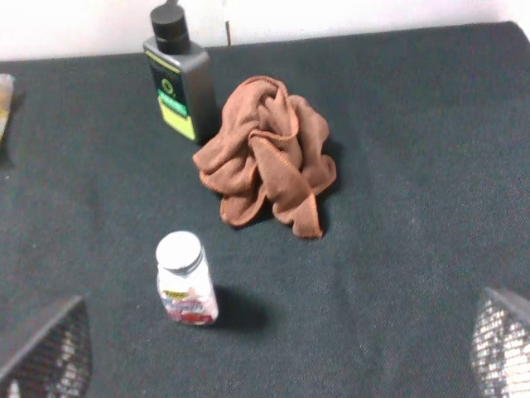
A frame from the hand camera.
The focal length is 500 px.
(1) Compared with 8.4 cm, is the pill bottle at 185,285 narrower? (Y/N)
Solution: Y
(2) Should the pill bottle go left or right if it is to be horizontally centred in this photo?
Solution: right
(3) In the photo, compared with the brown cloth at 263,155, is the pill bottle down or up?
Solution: down
